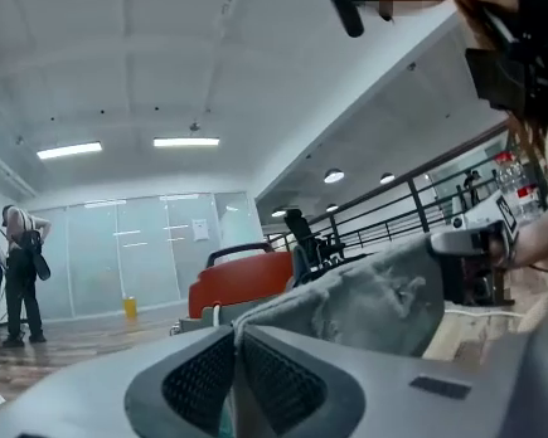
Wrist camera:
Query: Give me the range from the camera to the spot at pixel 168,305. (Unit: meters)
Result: About 3.234 m.
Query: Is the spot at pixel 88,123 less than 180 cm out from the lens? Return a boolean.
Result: False
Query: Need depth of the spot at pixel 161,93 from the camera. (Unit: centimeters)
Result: Its depth is about 290.4 cm.
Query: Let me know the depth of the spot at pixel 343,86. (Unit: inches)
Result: Its depth is about 98.8 in.
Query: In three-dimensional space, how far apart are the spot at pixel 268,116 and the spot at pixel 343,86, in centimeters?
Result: It's about 205.4 cm.
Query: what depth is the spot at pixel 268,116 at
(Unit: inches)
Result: It's roughly 164.1 in from the lens.
